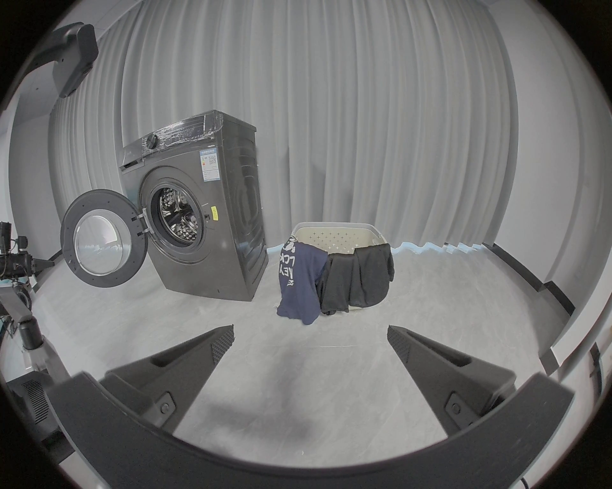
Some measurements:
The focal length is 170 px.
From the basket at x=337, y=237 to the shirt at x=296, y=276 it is 34cm.
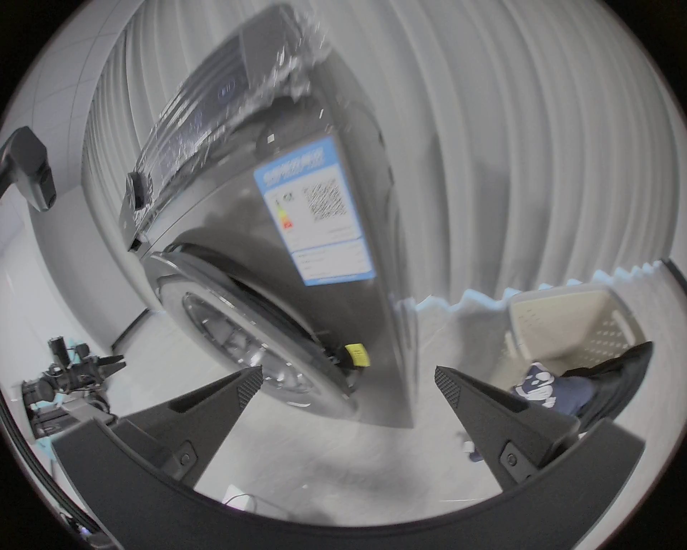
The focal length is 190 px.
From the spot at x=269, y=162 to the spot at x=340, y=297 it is 13cm.
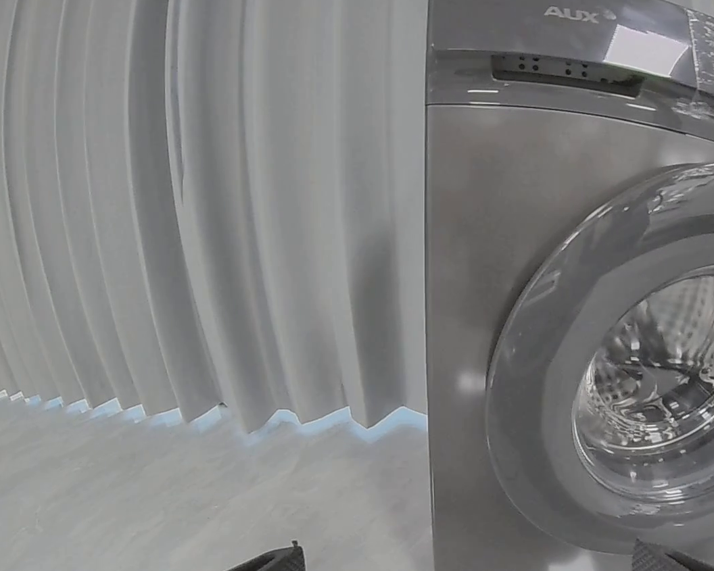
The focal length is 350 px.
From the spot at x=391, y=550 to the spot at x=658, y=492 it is 52cm.
